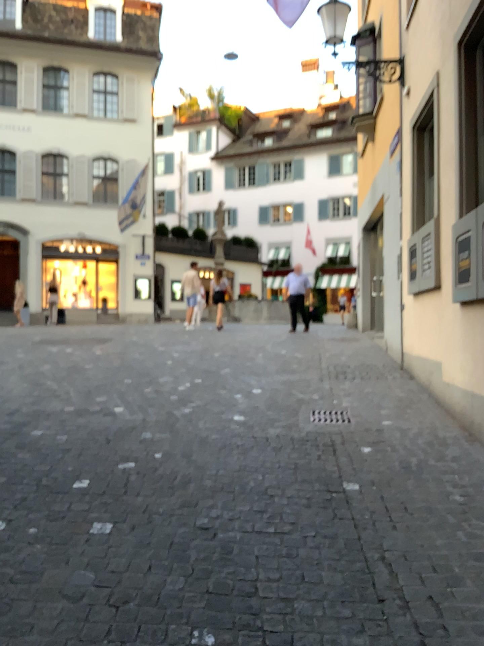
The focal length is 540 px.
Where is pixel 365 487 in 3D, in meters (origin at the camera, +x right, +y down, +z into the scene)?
(0.78, 1.08, 3.42)

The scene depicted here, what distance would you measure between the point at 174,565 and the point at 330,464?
1.64m

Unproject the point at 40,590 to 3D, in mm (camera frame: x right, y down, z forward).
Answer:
(-829, 1133, 2244)

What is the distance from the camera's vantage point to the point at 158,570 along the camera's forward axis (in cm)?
241

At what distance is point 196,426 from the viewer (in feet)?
14.7

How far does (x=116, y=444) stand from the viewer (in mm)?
3979

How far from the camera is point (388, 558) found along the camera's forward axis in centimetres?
259

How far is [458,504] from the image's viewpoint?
314 centimetres

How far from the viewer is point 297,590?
2314mm

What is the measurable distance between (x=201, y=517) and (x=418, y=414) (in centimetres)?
277

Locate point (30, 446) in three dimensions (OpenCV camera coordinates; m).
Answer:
(-1.51, 0.93, 3.88)

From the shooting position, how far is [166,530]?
276 centimetres

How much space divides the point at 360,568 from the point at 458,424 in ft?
8.40

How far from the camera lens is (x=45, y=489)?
3.19 metres

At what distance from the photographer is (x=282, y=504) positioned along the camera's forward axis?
312 centimetres
